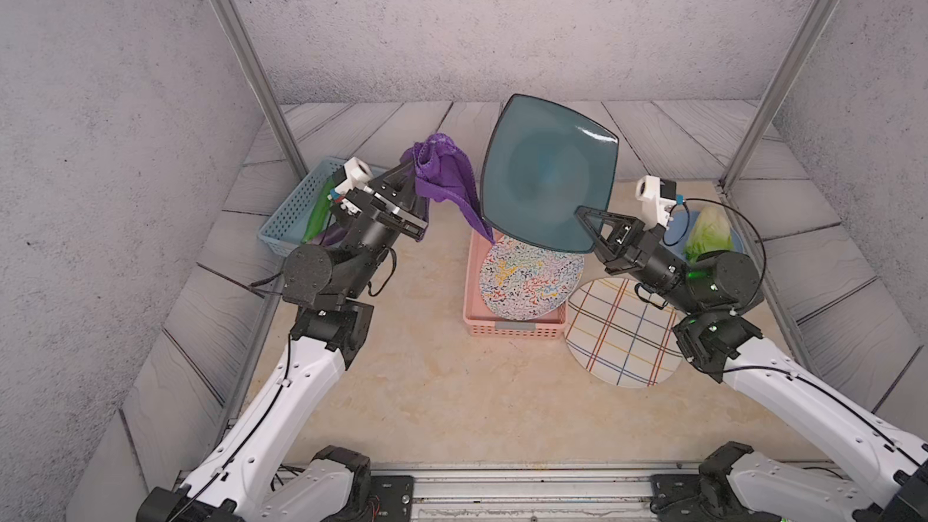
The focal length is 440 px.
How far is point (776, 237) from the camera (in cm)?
107.7
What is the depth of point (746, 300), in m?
0.499
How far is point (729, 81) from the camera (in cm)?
103.8
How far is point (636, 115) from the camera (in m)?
1.111
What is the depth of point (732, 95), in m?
1.068
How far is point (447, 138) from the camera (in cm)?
54.6
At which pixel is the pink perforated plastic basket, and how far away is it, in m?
(479, 321), 0.889 m
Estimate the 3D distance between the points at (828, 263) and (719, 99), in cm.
43.8
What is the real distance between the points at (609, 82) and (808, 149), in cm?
45.1
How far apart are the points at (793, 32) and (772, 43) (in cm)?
4.1
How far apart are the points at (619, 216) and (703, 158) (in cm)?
76.5
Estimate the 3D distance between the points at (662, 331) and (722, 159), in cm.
55.4
